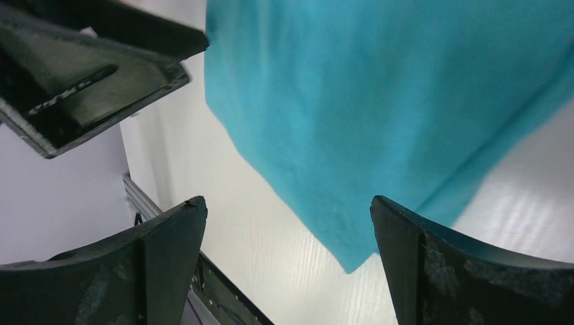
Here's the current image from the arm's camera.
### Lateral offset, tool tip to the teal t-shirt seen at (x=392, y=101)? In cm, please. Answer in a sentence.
Relative to the jaws, the side-to-side position of the teal t-shirt seen at (x=392, y=101) is 6.7 cm to the right.

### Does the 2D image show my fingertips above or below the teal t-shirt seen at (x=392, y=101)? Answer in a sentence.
In the 2D image, the fingertips are below the teal t-shirt seen at (x=392, y=101).

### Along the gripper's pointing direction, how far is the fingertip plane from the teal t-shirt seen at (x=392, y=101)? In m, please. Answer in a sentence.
The gripper's remaining advance to be level with the teal t-shirt seen at (x=392, y=101) is 0.070 m.

